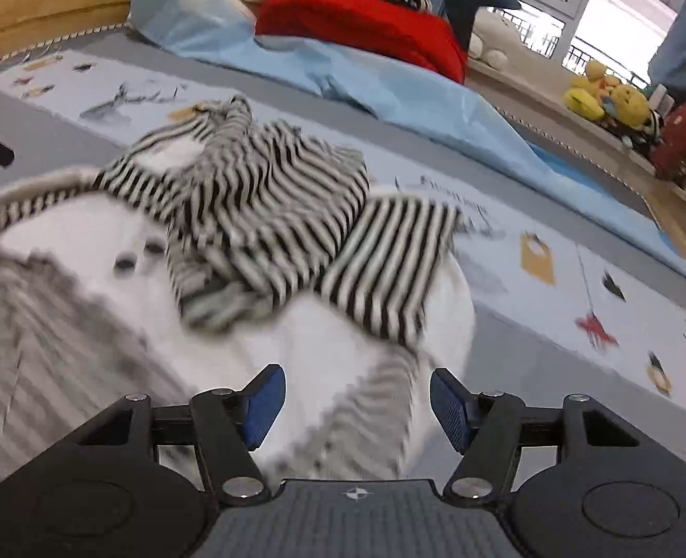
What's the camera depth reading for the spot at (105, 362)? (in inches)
9.7 in.
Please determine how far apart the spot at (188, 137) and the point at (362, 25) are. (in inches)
23.8 in.
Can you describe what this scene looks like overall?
A gripper with two blue-tipped fingers is held over a bed or similar soft surface covered in pale, grey and patterned fabric. Crumpled black-and-white striped cloth lies in the middle. Behind it are a light blue cloth, something red, and soft toys on a ledge by a bright window.
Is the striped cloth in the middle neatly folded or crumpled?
Crumpled
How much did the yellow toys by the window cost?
Can't tell from the photo
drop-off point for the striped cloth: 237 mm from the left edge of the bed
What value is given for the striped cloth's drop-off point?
The drop-off point is given as 237 mm from the left edge of the bed.
